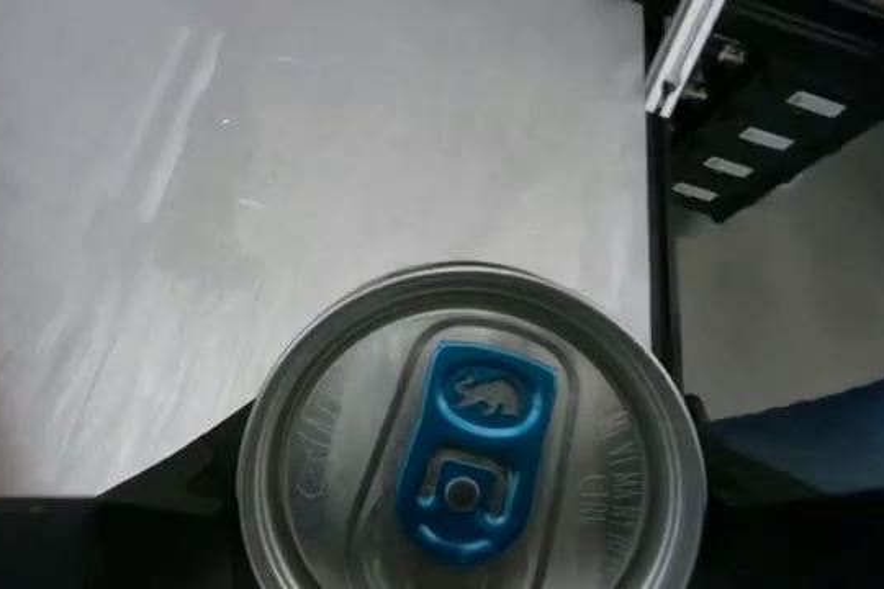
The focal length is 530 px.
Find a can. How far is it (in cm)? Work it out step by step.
Position in the image: (470, 455)
Opposite edges: (248, 425), (693, 425)
Size in the image = 693 - 248 = 445 px
Actual size ≈ 5.8 cm
Depth = focal length * actual size / size in the image = 530 * 5.8 / 445 = 6.9 cm
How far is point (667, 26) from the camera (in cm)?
36.4
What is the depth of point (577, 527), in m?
0.072
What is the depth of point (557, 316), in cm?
7.3
